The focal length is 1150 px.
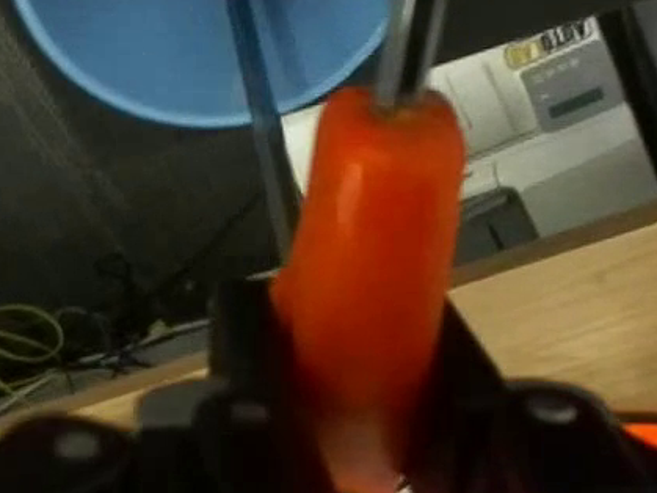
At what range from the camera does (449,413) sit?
0.464 ft

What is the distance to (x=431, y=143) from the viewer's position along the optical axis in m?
0.13

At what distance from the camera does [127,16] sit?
0.29 meters

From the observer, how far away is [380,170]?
0.438 feet

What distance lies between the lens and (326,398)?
14.5 centimetres

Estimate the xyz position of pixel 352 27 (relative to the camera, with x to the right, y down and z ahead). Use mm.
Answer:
(4, -51, 281)

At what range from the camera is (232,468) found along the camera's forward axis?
113 mm

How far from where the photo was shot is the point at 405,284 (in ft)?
0.46

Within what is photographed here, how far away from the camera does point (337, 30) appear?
28.4 cm

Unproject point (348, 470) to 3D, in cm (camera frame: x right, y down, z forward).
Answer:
(0.2, 2.9, 14.8)

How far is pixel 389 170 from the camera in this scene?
0.438ft
